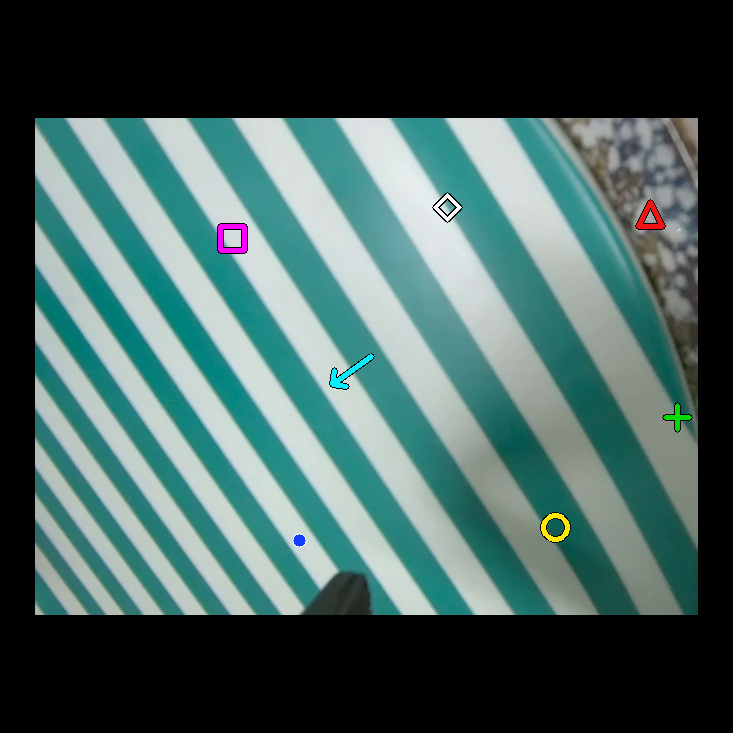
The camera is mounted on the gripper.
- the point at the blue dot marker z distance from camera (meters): 0.15
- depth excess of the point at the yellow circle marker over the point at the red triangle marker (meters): 0.03
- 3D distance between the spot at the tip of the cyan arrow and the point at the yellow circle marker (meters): 0.05
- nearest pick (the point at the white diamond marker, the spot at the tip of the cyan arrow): point at the white diamond marker
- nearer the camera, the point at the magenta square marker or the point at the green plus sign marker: point at the green plus sign marker
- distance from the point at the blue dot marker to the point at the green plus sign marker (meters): 0.10
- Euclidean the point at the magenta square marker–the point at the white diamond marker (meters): 0.05
